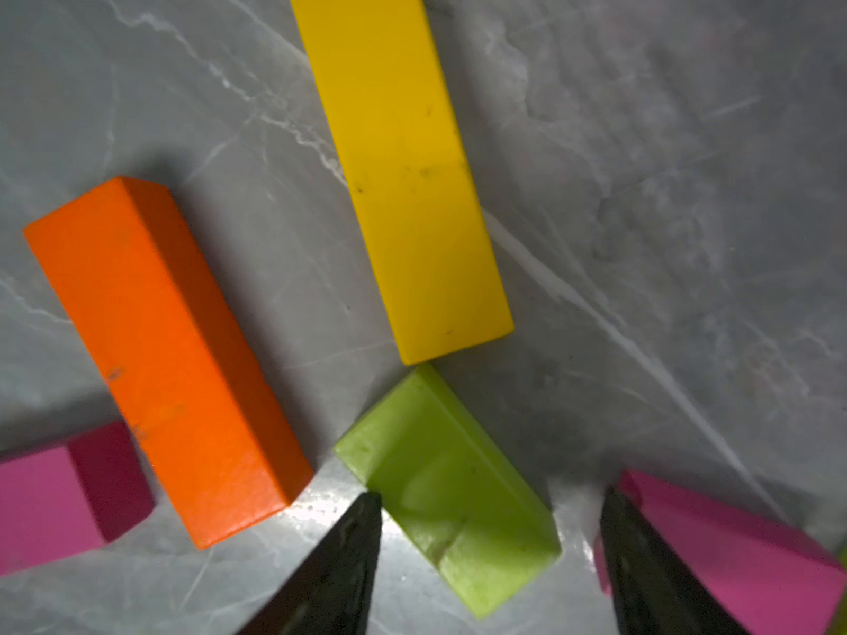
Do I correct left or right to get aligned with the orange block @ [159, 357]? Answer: Left.
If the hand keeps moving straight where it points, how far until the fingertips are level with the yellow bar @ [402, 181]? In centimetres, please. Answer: About 2.9 centimetres along the axis.
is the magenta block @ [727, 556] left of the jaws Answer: nope
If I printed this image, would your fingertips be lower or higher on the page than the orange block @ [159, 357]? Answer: The fingertips are lower in the image.
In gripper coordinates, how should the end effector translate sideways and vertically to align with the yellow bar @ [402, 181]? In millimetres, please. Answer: The alignment correction needed for the yellow bar @ [402, 181] in the end effector's frame is 19 millimetres to the left and 75 millimetres up.
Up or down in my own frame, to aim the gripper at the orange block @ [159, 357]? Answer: In the gripper's frame, pointing straight at the orange block @ [159, 357] requires the gripper to move up.
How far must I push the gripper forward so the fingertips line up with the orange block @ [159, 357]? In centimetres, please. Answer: 1.6 centimetres or so.
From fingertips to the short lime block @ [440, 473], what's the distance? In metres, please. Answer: Around 0.015 metres to the short lime block @ [440, 473].
